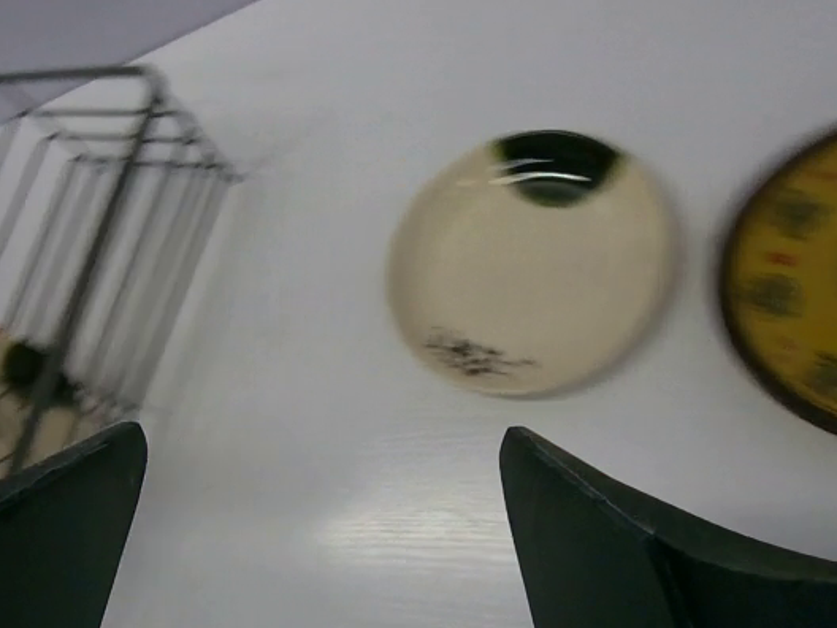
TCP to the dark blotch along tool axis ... 22 cm
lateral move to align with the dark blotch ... right 12 cm
